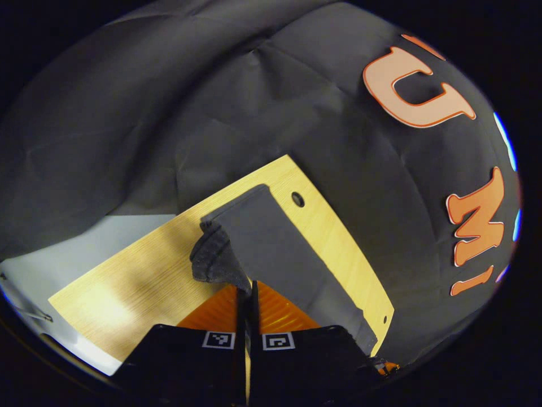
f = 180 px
If I'm looking through this camera, how far away is pixel (240, 295)? Answer in a sentence.
In camera coordinates, pixel (240, 295) has a depth of 109 mm.

Please report the distance between the lens and pixel (251, 102). Answer in a sentence.
Looking through the camera, pixel (251, 102) is about 538 mm away.

Tell me how far into the scene pixel (201, 96) sits, measured from the camera. Answer in a sentence.
Pixel (201, 96) lies at roughly 468 mm from the camera.

From where the camera sits, does pixel (117, 270) lie nearer than pixel (195, 134)?
yes

I need to know which is nearer the camera, pixel (318, 97) or pixel (219, 173). Answer in a sentence.
Comparing how far pixel (318, 97) and pixel (219, 173) are from the camera, the nearer is pixel (318, 97).

